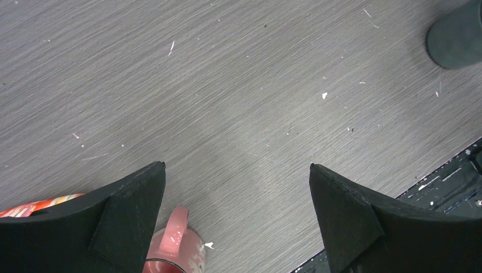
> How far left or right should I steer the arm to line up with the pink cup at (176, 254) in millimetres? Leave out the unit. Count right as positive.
-61
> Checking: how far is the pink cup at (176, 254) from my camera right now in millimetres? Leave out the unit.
242
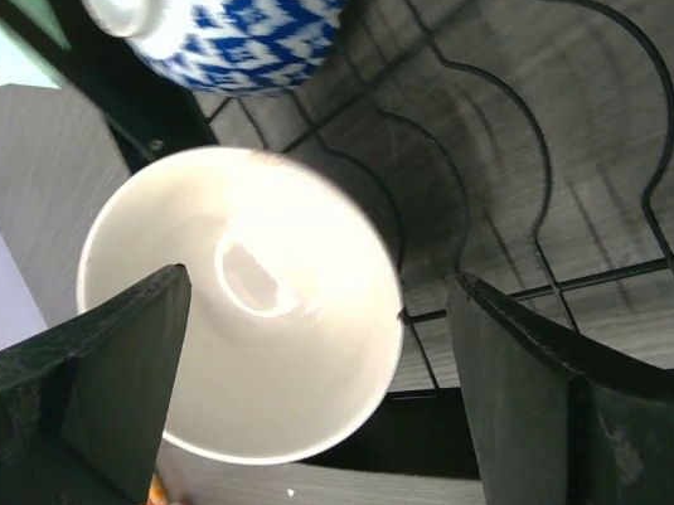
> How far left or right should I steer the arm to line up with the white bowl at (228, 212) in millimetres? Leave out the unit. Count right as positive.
-36
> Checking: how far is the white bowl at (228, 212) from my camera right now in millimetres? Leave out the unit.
217
